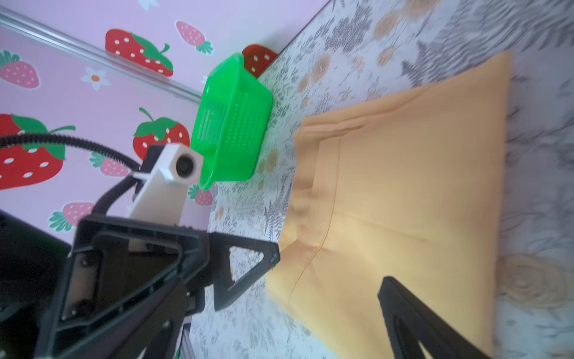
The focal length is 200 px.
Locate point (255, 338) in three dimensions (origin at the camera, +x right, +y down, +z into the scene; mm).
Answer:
(-46, 250, 331)

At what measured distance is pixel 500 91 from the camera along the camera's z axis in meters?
0.132

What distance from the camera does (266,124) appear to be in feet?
1.472

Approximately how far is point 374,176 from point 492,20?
5.50 inches

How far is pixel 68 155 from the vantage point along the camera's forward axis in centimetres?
54.7

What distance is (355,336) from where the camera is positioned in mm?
173

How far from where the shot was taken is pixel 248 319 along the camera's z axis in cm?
36.0

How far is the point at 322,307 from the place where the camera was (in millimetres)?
198

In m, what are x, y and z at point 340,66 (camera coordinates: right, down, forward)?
(0.082, -0.145, 0.286)

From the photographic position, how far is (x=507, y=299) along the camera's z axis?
4.82 inches

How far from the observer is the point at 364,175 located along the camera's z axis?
197mm

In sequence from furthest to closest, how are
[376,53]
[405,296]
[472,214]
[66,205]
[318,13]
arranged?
[66,205] → [318,13] → [376,53] → [472,214] → [405,296]

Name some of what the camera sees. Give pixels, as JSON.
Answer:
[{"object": "green mesh basket", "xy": [232, 124]}]

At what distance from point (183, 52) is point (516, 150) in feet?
2.221

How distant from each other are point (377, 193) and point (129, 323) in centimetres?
18.0

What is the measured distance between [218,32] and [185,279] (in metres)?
0.528

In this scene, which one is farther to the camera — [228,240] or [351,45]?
[351,45]

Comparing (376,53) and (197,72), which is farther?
(197,72)
